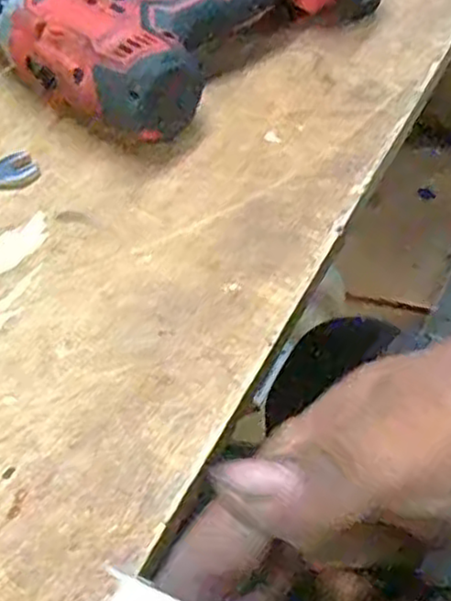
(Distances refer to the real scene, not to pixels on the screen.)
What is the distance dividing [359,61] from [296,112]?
0.190ft

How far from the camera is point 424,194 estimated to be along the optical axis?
4.097ft

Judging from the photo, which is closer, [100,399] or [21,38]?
[100,399]

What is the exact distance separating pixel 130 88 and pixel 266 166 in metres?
0.077

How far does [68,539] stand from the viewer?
25.2 centimetres

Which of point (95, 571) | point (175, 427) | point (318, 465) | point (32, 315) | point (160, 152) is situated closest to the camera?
point (318, 465)

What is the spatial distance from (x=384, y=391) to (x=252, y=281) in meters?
0.144

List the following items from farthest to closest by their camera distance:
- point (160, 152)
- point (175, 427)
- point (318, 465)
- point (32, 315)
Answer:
point (160, 152), point (32, 315), point (175, 427), point (318, 465)

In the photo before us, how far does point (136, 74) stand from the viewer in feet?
1.161

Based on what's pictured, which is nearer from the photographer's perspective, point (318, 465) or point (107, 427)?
point (318, 465)

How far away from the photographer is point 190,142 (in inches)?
15.10

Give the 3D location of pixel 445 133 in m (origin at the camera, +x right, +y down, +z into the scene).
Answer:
(0.393, -0.298, 1.279)

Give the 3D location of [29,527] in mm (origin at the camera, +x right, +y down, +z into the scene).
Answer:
(-70, 81, 256)

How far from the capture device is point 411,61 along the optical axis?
0.417 meters

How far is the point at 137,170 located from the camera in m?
0.374

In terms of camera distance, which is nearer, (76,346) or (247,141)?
(76,346)

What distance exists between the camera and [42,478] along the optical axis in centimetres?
26.8

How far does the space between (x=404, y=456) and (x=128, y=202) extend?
0.740 feet

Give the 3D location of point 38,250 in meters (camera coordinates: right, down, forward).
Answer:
(-0.088, -0.023, 0.343)

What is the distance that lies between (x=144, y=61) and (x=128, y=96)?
1.9 cm

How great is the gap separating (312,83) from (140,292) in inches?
6.76

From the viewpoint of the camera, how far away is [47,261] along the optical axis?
13.26 inches

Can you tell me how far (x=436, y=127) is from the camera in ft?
4.156
